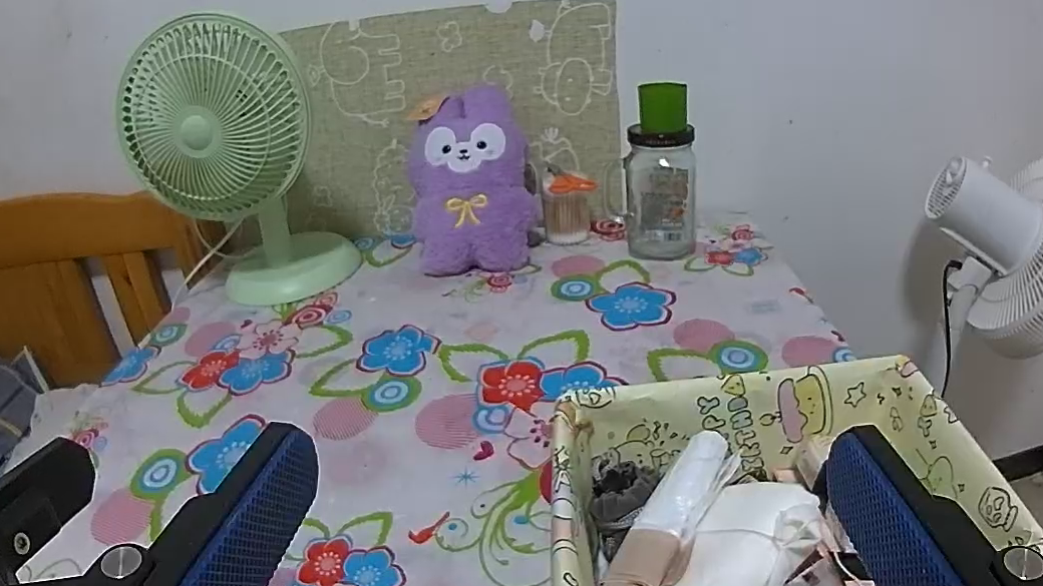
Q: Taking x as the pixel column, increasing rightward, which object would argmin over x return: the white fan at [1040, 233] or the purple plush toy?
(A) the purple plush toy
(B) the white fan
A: (A) the purple plush toy
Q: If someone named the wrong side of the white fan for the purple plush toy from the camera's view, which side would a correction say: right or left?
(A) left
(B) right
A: (A) left
